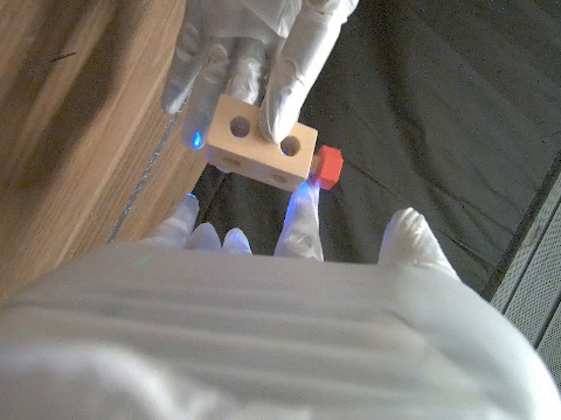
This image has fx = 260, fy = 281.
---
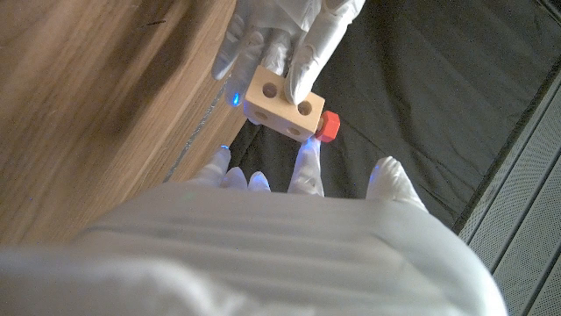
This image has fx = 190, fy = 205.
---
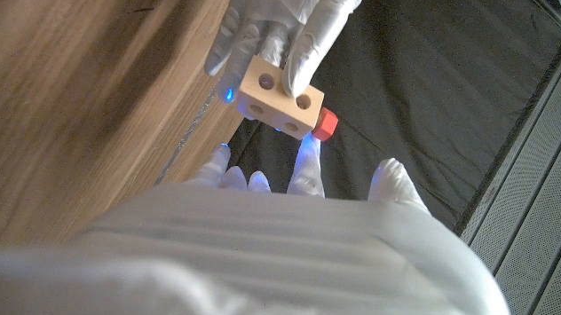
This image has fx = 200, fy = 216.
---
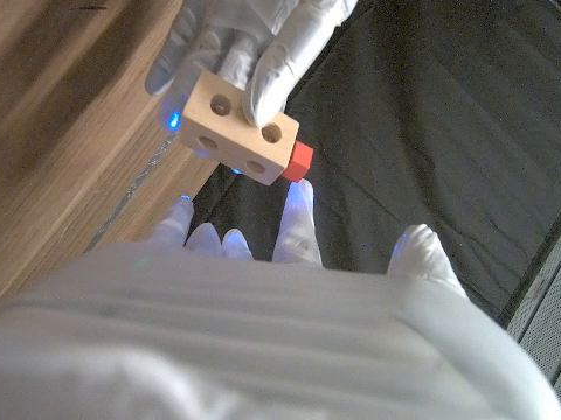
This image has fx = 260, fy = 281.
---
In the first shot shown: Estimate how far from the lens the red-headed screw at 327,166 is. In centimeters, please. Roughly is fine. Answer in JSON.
{"estimate_cm": 18}

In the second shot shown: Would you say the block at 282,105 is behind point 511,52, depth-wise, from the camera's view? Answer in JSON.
{"estimate": false}

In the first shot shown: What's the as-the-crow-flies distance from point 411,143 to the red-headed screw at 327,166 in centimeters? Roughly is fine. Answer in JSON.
{"estimate_cm": 64}

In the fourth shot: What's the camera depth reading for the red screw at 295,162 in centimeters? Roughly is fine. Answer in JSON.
{"estimate_cm": 17}

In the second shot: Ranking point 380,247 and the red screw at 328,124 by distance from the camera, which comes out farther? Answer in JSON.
{"estimate": "red screw at 328,124"}

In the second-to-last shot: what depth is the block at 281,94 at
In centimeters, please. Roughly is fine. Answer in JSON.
{"estimate_cm": 16}

